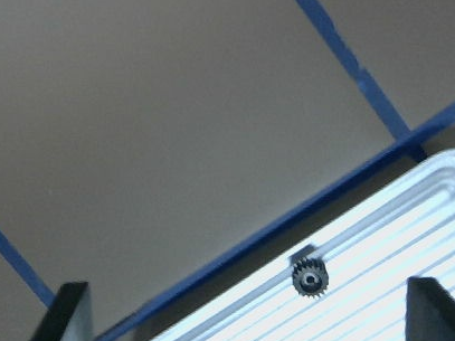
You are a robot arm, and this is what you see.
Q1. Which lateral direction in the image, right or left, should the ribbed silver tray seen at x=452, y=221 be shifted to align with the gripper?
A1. left

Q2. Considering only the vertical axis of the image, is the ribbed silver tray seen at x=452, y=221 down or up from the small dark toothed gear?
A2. up

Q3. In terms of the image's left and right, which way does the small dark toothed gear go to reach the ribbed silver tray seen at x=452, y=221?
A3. right

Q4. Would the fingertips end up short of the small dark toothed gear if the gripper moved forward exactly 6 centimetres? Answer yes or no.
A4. yes

